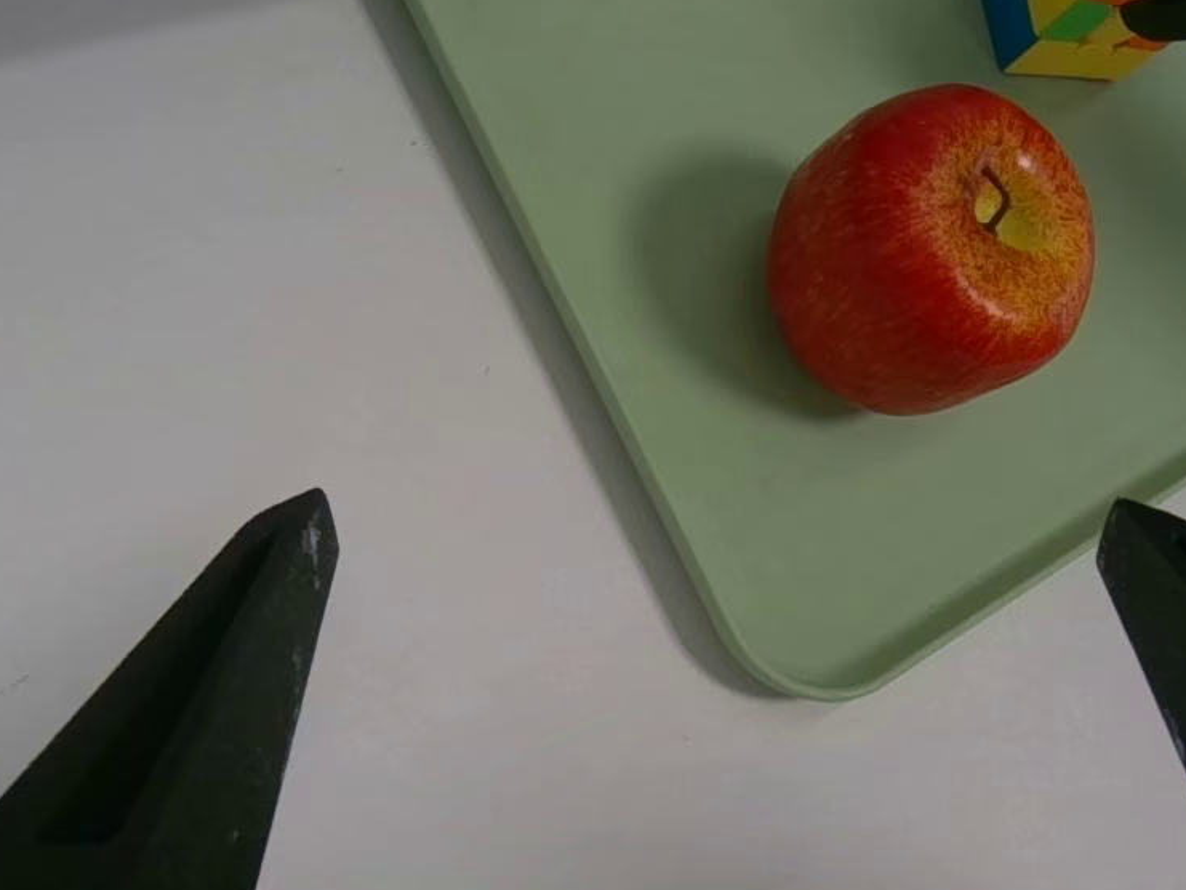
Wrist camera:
Suppose I mirror this picture across its vertical axis. Would the apple then appear on the right or left?
left

Which half of the photo would a careless crop have to discard to lose the apple, right or left?
right

In a top-to-bottom list of what's in the photo, would the apple be placed after the multicoloured puzzle cube at pixel column 1073, row 45?
yes

Would a gripper nudging the multicoloured puzzle cube at pixel column 1073, row 45 straight to the image's closest side edge push it left or right?
right

